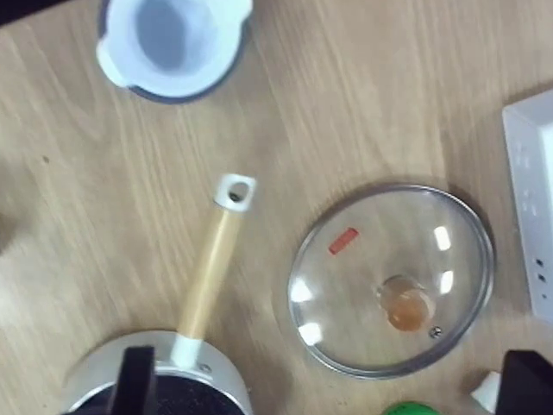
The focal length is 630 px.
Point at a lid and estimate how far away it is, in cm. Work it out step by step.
Position in the image: (382, 262)
Edges: (326, 367), (450, 194)
Size in the image = sqrt((450 - 326)**2 + (367 - 194)**2) = 213 px
Physical size ~ 17.5 cm
Distance = focal length * physical size / size in the image = 630 * 17.5 / 213 = 51.8 cm
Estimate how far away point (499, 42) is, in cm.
47.1
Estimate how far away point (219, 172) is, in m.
0.493
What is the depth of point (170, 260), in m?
0.516
